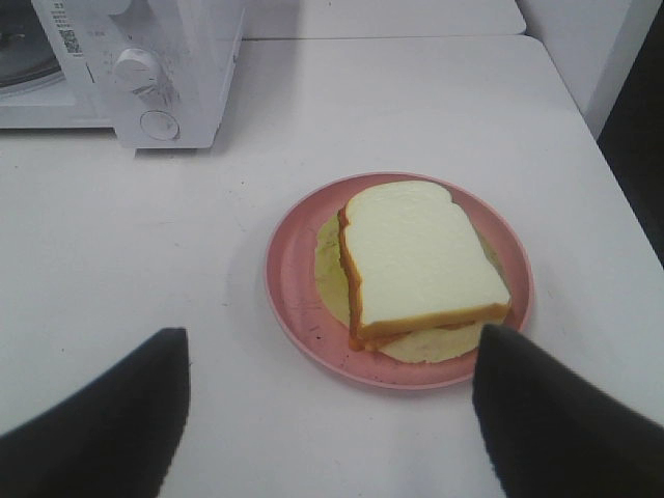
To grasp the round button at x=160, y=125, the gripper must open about 4 cm.
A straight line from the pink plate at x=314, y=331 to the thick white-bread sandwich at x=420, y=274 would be 9 cm long.
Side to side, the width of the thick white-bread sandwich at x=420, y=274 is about 10 cm.
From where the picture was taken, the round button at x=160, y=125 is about 51 cm away.
